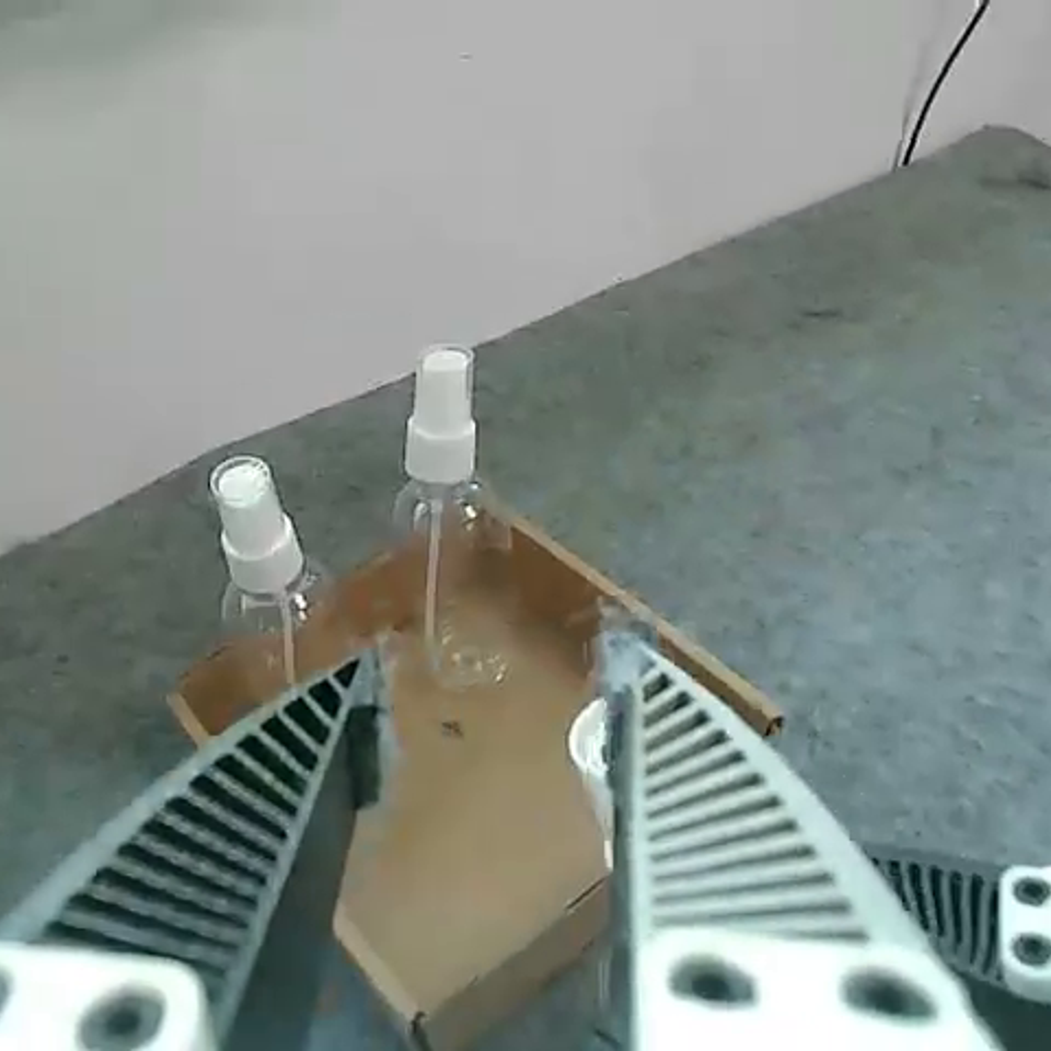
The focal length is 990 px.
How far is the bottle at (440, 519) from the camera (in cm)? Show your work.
Real size: about 3.2 cm
Edges: (397, 528), (488, 510)
Size in the image = sqrt((488 - 397)^2 + (528 - 510)^2) = 93 px
Distance = focal length * real size / size in the image = 990 * 3.2 / 93 = 34.1 cm
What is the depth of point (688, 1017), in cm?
7.1
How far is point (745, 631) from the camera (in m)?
0.40
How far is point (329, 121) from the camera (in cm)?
45.9
